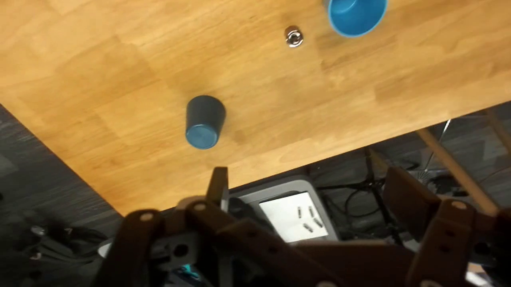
**Question:** The dark cup at pixel (204, 108) is the target. Which way does the light-blue cup at pixel (355, 15) have to move in the image to reach it, right or left?
Options: left | right
**Answer:** left

**Question:** Would a finger opening of 20 centimeters be wide enough for the dark cup at pixel (204, 108)?
Options: Yes | No
**Answer:** Yes

**Question:** The light-blue cup at pixel (355, 15) doesn't move. Which direction in the frame, up or down, does the dark cup at pixel (204, 108) have to travel to reach it?
Options: down | up
**Answer:** up

